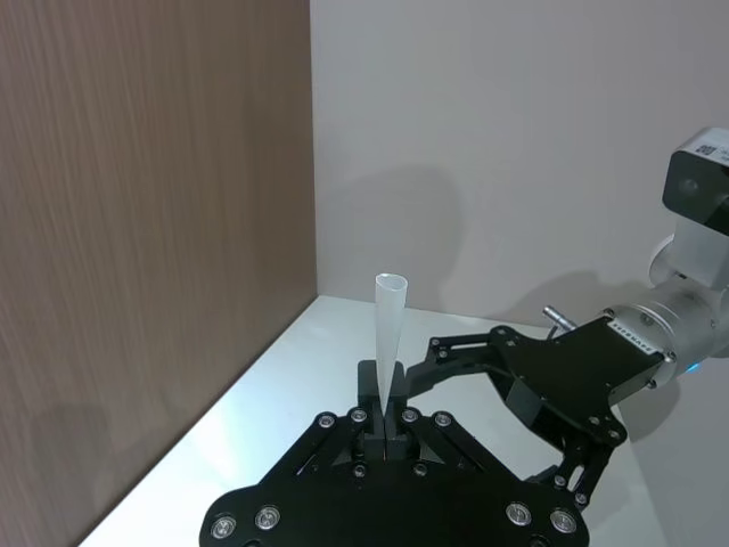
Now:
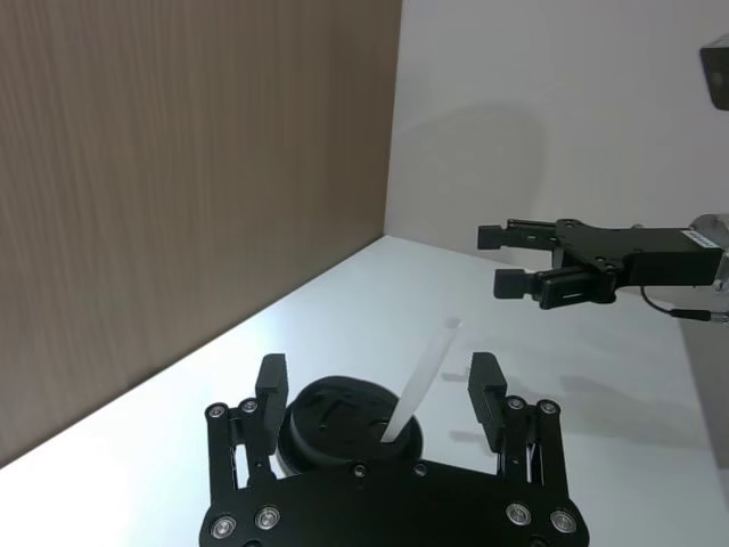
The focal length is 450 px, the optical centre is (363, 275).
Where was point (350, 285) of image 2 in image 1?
[293, 361]
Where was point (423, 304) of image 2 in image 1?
hidden
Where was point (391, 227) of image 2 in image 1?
[324, 286]
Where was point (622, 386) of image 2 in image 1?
hidden
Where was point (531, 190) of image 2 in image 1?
[455, 243]
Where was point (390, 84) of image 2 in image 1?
[308, 152]
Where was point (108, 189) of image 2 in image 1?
[27, 346]
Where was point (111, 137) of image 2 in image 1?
[24, 292]
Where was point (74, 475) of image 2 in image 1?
out of view
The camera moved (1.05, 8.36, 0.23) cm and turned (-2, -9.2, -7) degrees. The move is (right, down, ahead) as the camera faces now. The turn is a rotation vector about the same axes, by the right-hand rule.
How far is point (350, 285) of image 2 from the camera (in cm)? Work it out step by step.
Match in image 1: (293, 361)
Lens distortion: small
Without the rotation = (293, 361) rotated by (2, 9.2, 7) degrees = (357, 339)
Shift in y = 339 - 285 = 54 px
Pixels from centre = 339 - 275 = 64 px
Depth = (focal length * move down - pixels from centre * move ahead) / shift = (450 * 8.36 - 64 * 0.23) / 54 = (3762 - 14.72) / 54 = 3747.28 / 54 = 69.4 cm
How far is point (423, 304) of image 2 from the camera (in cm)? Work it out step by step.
Match in image 1: hidden, so can't triangulate
Estimated depth ≈ 65.3 cm
